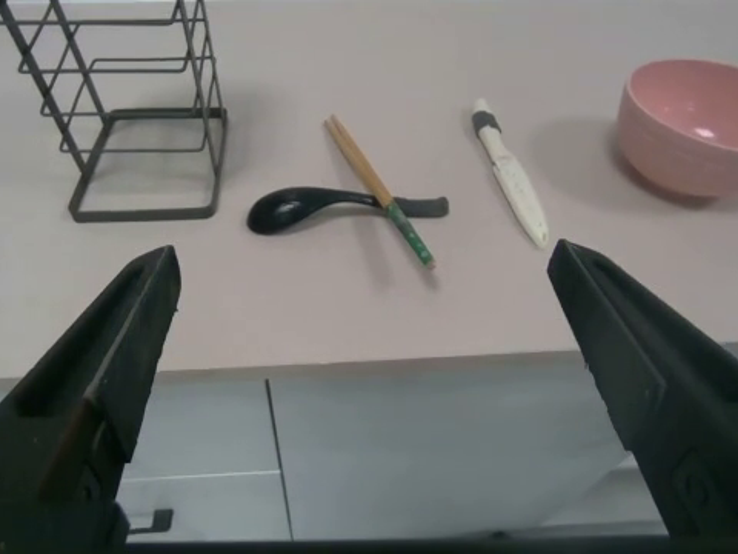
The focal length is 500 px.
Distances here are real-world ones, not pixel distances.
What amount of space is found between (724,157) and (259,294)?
1.185ft

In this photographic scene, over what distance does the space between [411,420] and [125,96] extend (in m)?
0.43

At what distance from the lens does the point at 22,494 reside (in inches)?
2.38

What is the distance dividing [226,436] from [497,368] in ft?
0.75

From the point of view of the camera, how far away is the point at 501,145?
48.1cm

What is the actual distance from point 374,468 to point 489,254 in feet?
0.87

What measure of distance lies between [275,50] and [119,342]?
595 millimetres

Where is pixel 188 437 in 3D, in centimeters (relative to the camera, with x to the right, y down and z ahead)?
(-15.1, 13.4, 40.6)

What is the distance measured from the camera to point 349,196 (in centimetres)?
39.1

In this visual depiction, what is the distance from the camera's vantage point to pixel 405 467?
52.6cm

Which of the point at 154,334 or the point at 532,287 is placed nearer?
the point at 154,334

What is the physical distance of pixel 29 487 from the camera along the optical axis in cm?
6.2

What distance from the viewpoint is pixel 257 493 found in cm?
55.0

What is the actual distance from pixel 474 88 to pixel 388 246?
290 mm

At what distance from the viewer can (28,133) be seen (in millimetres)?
450

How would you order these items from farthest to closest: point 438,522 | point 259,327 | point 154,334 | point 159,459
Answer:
1. point 438,522
2. point 159,459
3. point 259,327
4. point 154,334

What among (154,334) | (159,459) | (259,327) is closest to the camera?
(154,334)

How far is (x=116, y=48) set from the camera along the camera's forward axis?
57.1 centimetres

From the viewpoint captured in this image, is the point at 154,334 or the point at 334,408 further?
the point at 334,408

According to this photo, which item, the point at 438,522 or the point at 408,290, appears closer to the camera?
the point at 408,290

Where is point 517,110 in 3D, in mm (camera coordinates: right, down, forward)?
(158, -180, 555)

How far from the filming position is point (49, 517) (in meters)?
0.06

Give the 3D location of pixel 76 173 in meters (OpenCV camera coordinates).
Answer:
(-0.254, -0.090, 0.415)
